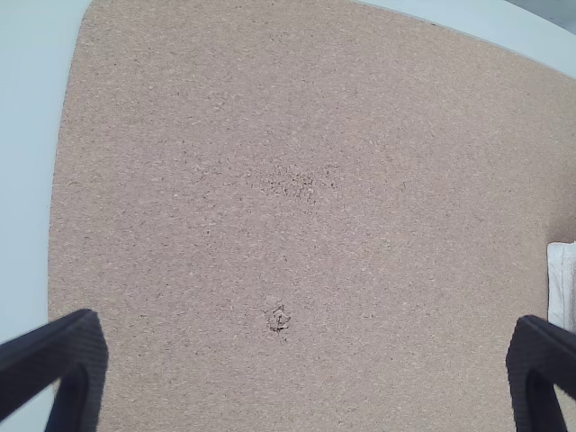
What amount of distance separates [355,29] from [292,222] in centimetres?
12.3

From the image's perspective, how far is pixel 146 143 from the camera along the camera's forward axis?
0.760 ft

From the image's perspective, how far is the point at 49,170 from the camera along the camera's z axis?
21.3 centimetres

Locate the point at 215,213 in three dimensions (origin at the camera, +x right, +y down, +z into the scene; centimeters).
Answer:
(-4.7, -0.6, 24.2)

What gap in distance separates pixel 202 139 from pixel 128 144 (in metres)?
0.04

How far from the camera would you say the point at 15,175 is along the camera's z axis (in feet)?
0.68

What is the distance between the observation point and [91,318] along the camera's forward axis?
8.8cm

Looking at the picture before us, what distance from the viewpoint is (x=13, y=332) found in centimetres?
20.2

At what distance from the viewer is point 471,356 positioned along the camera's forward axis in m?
0.29

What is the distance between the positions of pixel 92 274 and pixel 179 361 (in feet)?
0.20

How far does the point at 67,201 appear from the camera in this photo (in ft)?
0.71

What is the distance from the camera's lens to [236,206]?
24.6cm

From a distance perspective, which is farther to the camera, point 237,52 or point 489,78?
point 489,78

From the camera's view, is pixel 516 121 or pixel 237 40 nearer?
pixel 237 40

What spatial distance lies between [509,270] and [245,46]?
0.714ft

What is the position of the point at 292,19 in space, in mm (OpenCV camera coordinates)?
(-10, -118, 263)

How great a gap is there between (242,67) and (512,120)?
0.623 feet

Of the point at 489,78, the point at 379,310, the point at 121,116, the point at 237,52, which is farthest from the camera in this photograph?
the point at 489,78

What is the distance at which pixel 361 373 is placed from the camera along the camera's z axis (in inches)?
10.42

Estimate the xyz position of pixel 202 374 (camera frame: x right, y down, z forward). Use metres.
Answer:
(-0.054, 0.075, 0.235)

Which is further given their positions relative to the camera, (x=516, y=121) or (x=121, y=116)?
(x=516, y=121)

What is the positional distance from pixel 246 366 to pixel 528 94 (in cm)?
27.2

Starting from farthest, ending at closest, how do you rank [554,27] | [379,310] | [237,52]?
[554,27] > [379,310] > [237,52]
